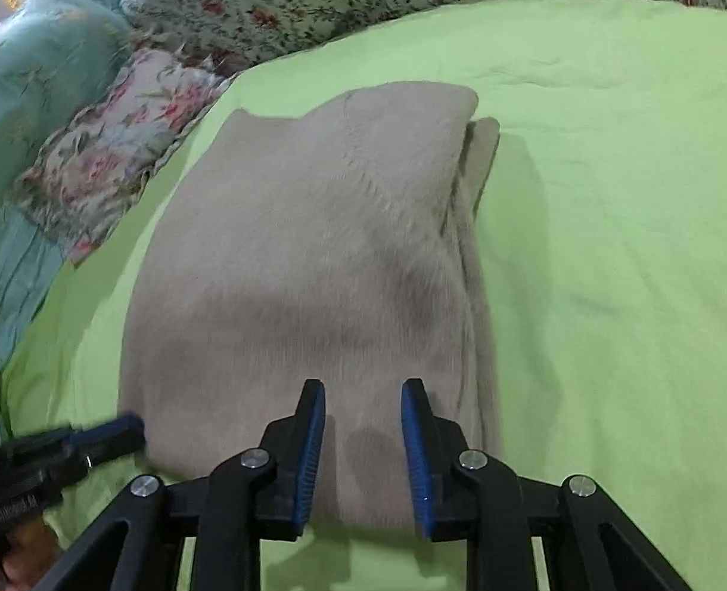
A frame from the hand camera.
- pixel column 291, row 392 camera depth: 6 inches
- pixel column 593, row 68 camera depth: 9 inches
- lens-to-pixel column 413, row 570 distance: 5 inches
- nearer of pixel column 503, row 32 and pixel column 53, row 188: Pixel column 503, row 32
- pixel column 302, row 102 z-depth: 15 inches
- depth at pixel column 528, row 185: 8 inches
